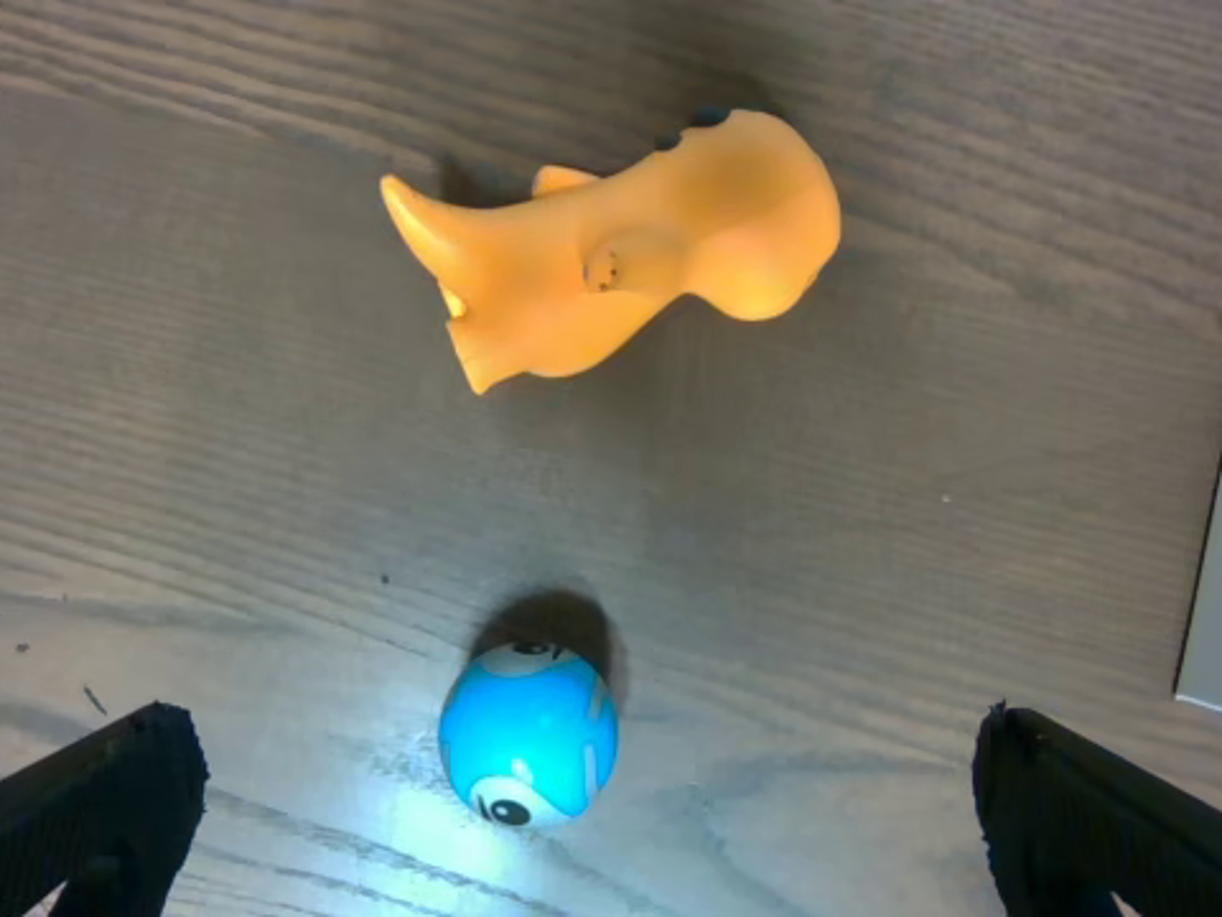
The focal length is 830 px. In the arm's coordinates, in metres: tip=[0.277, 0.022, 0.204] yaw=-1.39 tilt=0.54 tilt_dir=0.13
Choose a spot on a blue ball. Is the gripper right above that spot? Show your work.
Blue ball: at (530, 714)
Where the gripper would land: (557, 598)
Gap right in the picture: about -0.008 m
Gap up in the picture: about -0.031 m
Picture right, in the arm's axes = (cos(yaw), sin(yaw)) = (cos(-1.39), sin(-1.39)) = (0.180, -0.984)
Picture up, in the arm's axes = (-sin(yaw), cos(yaw)) = (0.984, 0.180)
Move = gap right * picture right + gap up * picture up = -0.008 * (0.180, -0.984) + (-0.031) * (0.984, 0.180) = (-0.032, 0.002) m
New position = tip + move = (0.277, 0.022) + (-0.032, 0.002) = (0.245, 0.024) m
Distance to move = sqrt((-0.032)^2 + 0.002^2) = 0.032 m
Lined up (within 0.02 m)? 0.032 >= 0.02, so no
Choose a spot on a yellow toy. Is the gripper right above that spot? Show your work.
Yellow toy: at (558, 268)
Where the gripper would land: (557, 598)
Gap right in the picture: about 0.000 m
Gap up in the picture: about 0.105 m
Picture right, in the arm's axes = (cos(yaw), sin(yaw)) = (cos(-1.39), sin(-1.39)) = (0.180, -0.984)
Picture up, in the arm's axes = (-sin(yaw), cos(yaw)) = (0.984, 0.180)
Move = gap right * picture right + gap up * picture up = 0.000 * (0.180, -0.984) + 0.105 * (0.984, 0.180) = (0.103, 0.019) m
New position = tip + move = (0.277, 0.022) + (0.103, 0.019) = (0.380, 0.041) m
Distance to move = sqrt(0.103^2 + 0.019^2) = 0.105 m
Lined up (within 0.02 m)? 0.105 >= 0.02, so no
